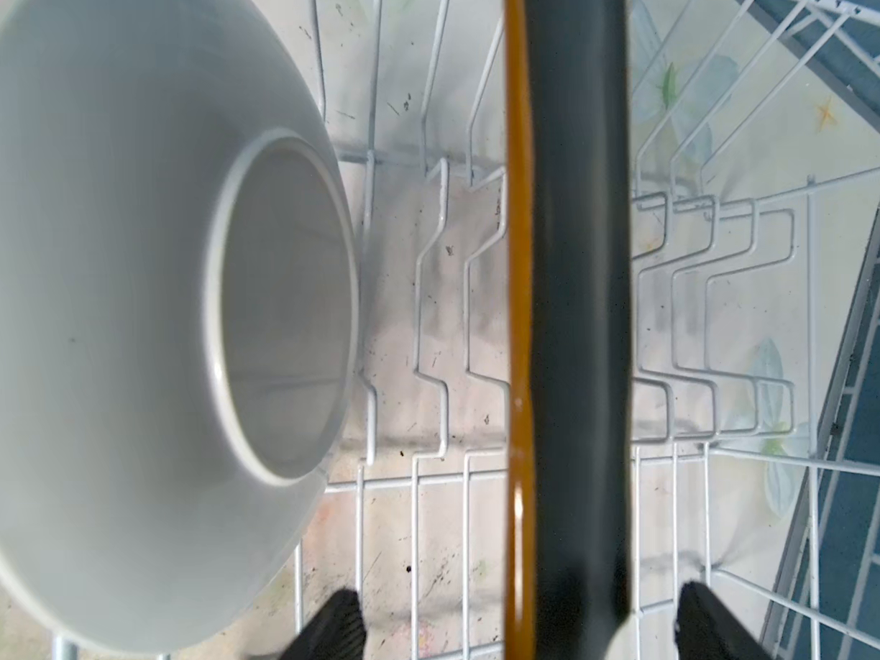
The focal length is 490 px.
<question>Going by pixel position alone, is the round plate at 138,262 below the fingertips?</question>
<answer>no</answer>
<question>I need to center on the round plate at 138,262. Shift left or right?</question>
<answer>left</answer>
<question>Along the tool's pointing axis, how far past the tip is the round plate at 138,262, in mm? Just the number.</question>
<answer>32</answer>
